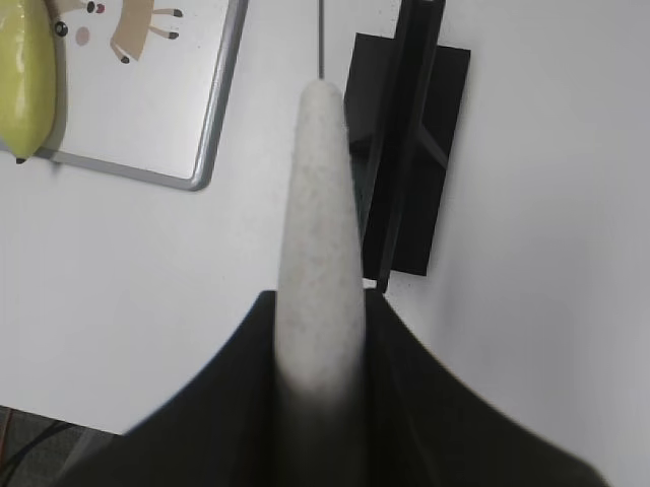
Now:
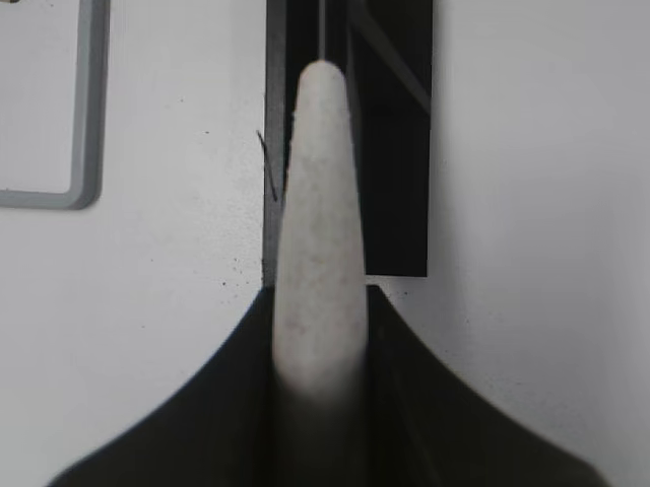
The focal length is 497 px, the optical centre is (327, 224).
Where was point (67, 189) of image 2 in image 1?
[190, 176]
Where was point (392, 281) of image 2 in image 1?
[403, 275]
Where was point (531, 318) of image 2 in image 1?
[492, 314]
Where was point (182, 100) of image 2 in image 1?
[278, 129]
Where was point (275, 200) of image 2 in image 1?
hidden
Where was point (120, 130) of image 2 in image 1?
[231, 142]
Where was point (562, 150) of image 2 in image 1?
[530, 206]
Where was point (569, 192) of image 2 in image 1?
[530, 234]
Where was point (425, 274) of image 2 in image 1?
[424, 274]
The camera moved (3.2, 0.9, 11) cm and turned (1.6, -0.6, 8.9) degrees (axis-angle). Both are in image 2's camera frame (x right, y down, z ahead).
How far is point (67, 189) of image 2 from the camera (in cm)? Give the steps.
In image 1: (190, 176)
Lens distortion: small
Corrected for the turn = (190, 176) rotated by (-1.6, 0.6, -8.9) degrees = (191, 211)
Parallax in x = 191 - 67 = 124 px
Pixels from centre = 191 - 327 = -136 px
Depth = (focal length · move right - pixels from centre · move ahead) / parallax = (497 · 3.2 - (-136) · 11) / 124 = (1590.4 - (-1496)) / 124 = 3086.4 / 124 = 24.9 cm
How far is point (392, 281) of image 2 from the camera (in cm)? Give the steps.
In image 1: (403, 275)
Lens distortion: small
Corrected for the turn = (403, 275) rotated by (-1.6, 0.6, -8.9) degrees = (417, 276)
Parallax in x = 417 - 392 = 25 px
Pixels from centre = 417 - 327 = 90 px
Depth = (focal length · move right - pixels from centre · move ahead) / parallax = (497 · 3.2 - 90 · 11) / 25 = (1590.4 - 990) / 25 = 600.4 / 25 = 24.0 cm
